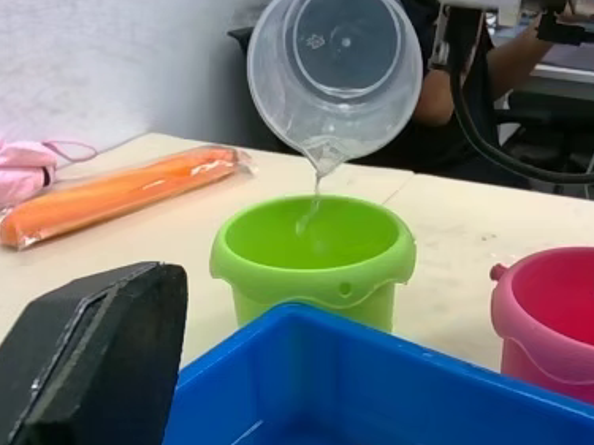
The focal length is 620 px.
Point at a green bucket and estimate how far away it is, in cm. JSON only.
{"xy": [335, 281], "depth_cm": 31.4}
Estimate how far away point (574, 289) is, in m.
0.34
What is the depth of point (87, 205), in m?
0.59
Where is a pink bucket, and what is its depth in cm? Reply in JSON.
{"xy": [577, 352], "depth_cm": 26.0}
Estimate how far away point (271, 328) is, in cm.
29.6
